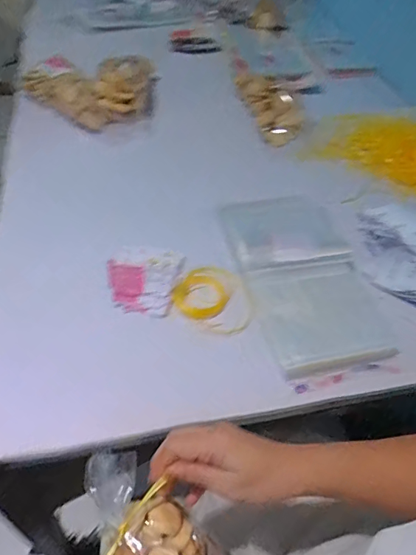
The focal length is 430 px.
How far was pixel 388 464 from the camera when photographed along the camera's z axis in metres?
0.36

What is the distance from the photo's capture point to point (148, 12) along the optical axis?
4.235 ft

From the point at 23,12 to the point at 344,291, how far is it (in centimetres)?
153.7

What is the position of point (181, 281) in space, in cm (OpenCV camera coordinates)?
(-3.7, 0.6, 58.1)

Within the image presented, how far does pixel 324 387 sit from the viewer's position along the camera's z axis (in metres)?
0.50

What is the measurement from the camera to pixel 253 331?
21.04 inches

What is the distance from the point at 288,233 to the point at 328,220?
8.2 centimetres

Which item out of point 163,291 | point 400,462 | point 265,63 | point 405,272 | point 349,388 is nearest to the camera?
point 400,462

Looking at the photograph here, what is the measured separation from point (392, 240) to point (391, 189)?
0.619 ft

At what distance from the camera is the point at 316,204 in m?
0.70

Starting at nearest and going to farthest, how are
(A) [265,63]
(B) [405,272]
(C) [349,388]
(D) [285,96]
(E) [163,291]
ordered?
(C) [349,388] → (E) [163,291] → (B) [405,272] → (D) [285,96] → (A) [265,63]

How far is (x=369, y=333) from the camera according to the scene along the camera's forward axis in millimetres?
553

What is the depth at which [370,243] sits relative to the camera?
0.65 metres

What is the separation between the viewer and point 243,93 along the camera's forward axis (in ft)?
2.90

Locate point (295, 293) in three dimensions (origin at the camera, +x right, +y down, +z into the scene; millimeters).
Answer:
(120, 22, 585)

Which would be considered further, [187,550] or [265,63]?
[265,63]

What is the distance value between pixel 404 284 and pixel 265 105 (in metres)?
0.46

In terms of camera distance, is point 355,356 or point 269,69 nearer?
point 355,356

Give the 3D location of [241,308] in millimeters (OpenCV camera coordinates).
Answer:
(45, 41, 566)

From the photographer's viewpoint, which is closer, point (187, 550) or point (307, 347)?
point (187, 550)

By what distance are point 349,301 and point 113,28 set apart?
3.925 feet

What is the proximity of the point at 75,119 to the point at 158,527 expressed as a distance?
71.7 cm

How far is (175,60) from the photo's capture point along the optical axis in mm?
1203
